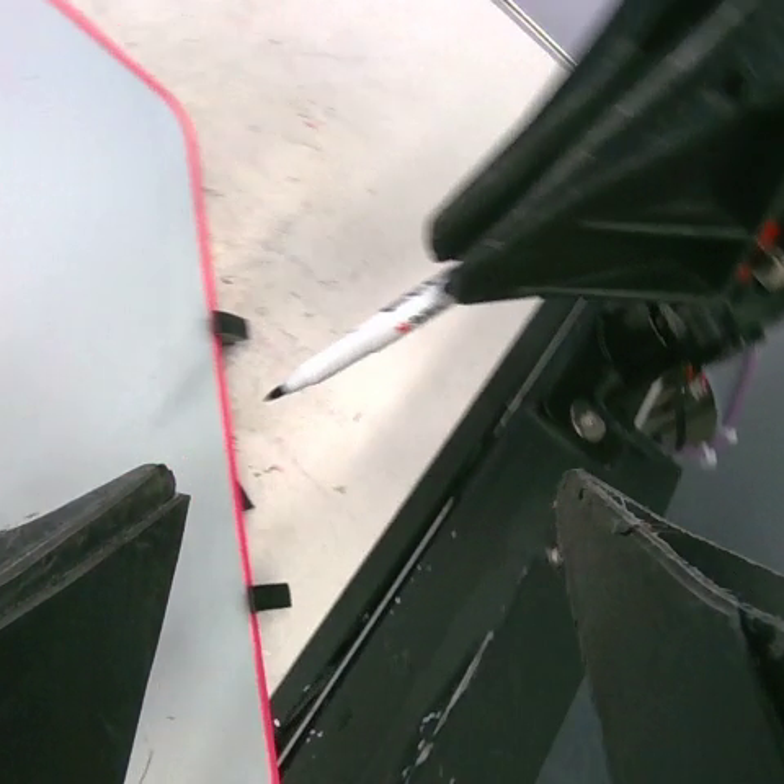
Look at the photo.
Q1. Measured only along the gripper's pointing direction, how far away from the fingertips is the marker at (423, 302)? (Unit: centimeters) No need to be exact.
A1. About 7 centimeters.

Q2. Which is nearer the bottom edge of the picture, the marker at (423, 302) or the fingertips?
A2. The fingertips are nearer the bottom of the picture than the marker at (423, 302).

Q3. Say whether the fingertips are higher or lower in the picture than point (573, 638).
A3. In the picture, the fingertips appear higher than point (573, 638).

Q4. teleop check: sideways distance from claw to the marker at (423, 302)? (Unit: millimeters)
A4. Just about 15 millimeters to the right.

